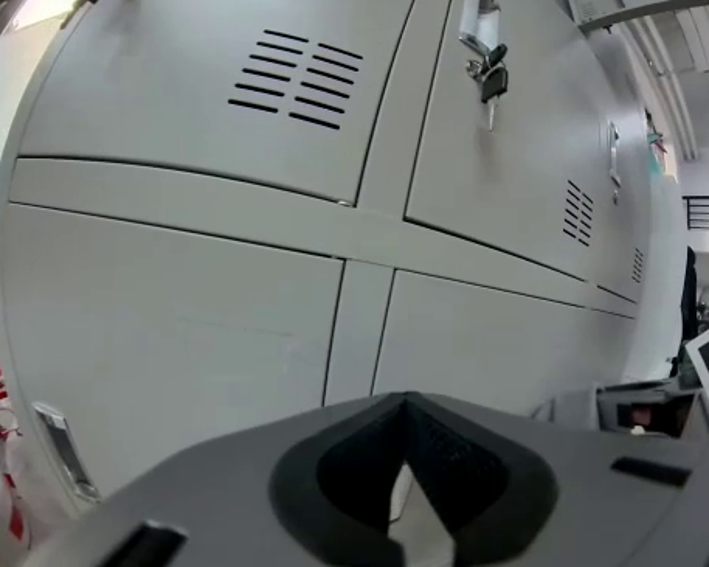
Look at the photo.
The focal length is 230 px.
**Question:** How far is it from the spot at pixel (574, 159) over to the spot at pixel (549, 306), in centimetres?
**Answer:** 17.1 cm.

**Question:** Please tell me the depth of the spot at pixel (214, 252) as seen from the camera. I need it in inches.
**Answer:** 4.6 in.

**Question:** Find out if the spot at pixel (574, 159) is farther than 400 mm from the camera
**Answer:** Nope.

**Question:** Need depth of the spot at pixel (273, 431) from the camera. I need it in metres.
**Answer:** 0.072 m.

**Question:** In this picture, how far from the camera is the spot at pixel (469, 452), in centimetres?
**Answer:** 5.8 cm.

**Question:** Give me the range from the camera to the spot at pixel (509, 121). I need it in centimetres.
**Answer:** 14.4 cm.

